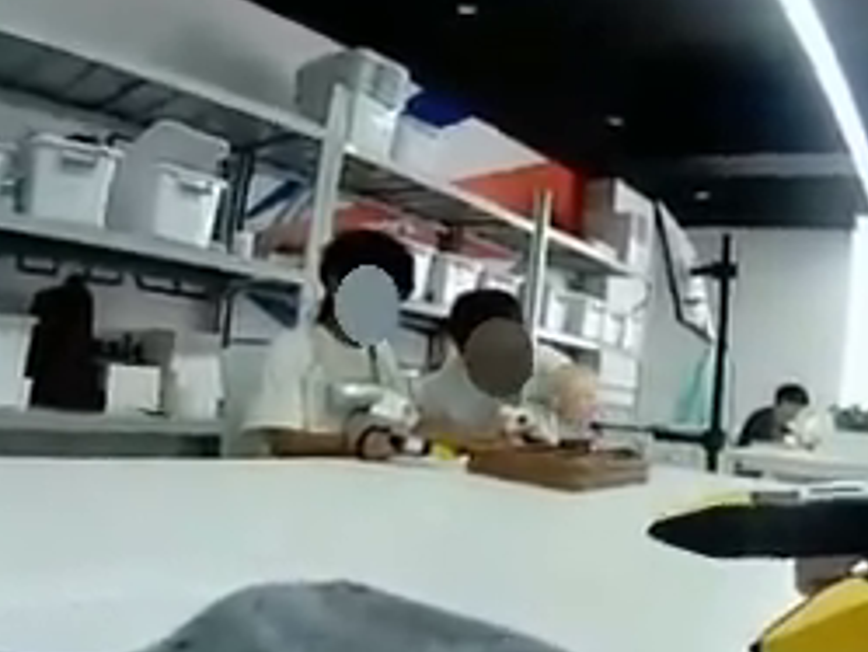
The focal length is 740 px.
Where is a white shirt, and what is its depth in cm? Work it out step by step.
Pixel: (308, 360)
Edges: (259, 378), (406, 378)
Apparent size = 406 - 259 = 147 px
True size ≈ 37.4 cm
Depth = focal length · true size / apparent size = 740 · 37.4 / 147 = 188.3 cm
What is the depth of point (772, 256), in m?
5.94
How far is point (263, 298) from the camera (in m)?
3.13
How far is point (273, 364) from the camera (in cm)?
171.1
